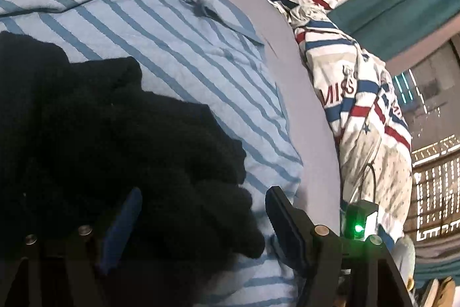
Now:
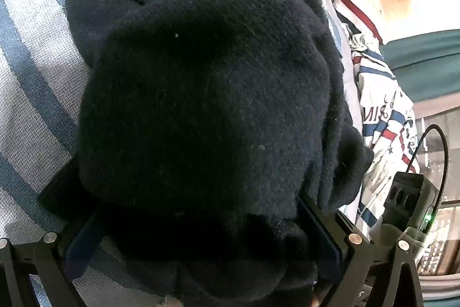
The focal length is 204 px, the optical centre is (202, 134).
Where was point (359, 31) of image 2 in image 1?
[296, 4]
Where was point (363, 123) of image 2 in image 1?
[325, 109]
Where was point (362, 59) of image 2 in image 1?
[307, 33]
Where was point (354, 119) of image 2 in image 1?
[305, 109]
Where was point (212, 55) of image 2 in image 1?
out of view
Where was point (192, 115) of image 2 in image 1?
out of view
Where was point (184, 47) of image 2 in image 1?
out of view
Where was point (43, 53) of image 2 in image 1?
out of view
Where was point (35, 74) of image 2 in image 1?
out of view
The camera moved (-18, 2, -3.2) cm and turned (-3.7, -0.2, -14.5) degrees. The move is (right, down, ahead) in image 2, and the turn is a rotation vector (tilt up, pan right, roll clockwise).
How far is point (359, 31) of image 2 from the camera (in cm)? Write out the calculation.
In image 1: (296, 4)
Lens distortion: too large to triangulate
Estimated depth ≈ 52.2 cm
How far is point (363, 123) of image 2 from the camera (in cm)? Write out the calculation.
In image 1: (325, 109)
Lens distortion: too large to triangulate
Estimated depth ≈ 52.3 cm
